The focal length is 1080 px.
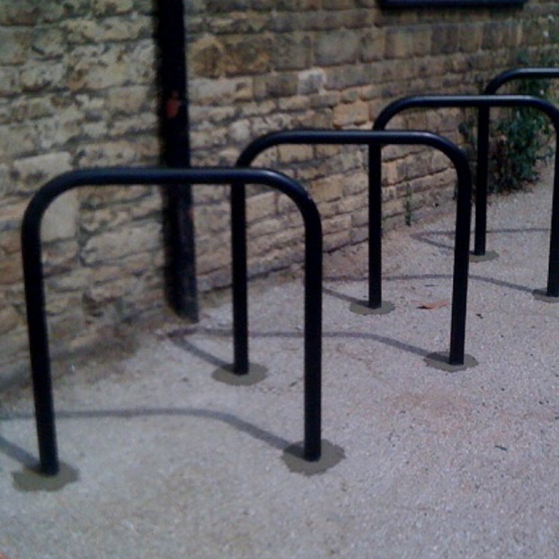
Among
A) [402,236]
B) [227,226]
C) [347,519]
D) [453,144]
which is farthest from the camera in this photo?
[402,236]

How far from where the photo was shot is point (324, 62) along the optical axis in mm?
5634

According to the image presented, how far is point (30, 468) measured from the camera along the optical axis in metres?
3.66

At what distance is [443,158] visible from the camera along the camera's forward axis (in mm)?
6881

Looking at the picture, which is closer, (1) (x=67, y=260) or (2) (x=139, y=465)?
(2) (x=139, y=465)

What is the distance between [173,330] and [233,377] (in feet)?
1.93

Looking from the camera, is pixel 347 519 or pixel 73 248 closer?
pixel 347 519

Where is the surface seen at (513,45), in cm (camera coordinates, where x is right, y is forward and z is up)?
(161, 743, 160)

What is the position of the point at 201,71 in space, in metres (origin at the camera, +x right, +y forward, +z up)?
(-0.34, 4.86, 0.92)

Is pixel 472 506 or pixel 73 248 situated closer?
pixel 472 506

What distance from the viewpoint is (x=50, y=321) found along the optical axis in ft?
14.3

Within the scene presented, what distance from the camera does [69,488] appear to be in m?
3.53

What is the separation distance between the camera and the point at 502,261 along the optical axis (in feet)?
19.6

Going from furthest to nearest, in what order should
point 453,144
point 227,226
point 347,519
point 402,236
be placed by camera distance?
point 402,236 → point 227,226 → point 453,144 → point 347,519

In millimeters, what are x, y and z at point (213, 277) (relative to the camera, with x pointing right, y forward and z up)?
(-310, 5114, 7)

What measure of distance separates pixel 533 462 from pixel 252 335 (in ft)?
5.21

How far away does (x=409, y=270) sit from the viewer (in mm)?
5816

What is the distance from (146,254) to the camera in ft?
15.7

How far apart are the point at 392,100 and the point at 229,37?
1546mm

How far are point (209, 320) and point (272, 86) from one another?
1.20 meters

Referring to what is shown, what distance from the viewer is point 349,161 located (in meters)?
5.97

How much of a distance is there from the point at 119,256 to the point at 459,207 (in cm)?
146

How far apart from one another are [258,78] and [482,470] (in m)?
2.37
